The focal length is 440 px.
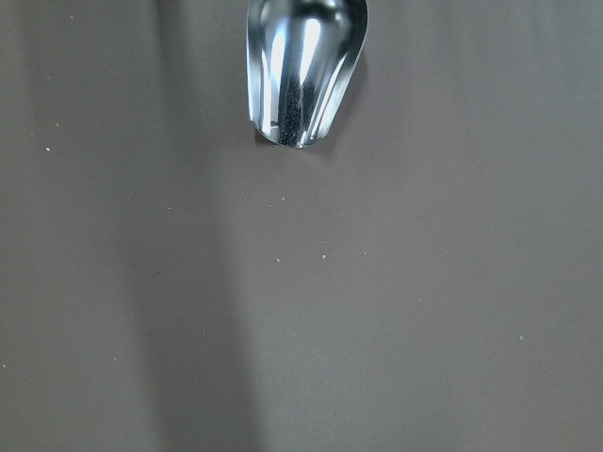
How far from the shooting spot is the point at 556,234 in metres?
0.388

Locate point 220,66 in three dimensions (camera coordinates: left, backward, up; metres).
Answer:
(0.073, -0.384, 0.140)

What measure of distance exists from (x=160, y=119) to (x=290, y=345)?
9.10 inches

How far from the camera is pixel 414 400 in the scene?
0.390 metres

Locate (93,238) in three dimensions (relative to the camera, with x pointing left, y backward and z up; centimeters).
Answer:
(18.5, -38.6, -1.3)

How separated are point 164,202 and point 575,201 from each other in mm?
365

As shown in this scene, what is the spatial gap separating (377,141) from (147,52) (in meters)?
0.218

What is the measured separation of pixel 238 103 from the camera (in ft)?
1.262

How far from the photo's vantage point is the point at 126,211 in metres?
0.386

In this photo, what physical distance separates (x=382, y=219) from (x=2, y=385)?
371 millimetres

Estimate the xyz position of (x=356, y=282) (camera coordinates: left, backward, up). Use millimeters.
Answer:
(-48, -388, -52)

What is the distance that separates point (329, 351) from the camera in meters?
0.389

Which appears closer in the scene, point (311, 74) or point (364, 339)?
point (311, 74)

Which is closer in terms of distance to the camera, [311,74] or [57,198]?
[311,74]

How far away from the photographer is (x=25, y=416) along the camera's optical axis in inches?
15.26

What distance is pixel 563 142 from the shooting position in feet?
1.267

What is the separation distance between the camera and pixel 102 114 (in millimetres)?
384

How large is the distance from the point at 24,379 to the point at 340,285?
0.963 feet

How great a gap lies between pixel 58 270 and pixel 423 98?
0.357m

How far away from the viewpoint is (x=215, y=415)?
38.9 centimetres
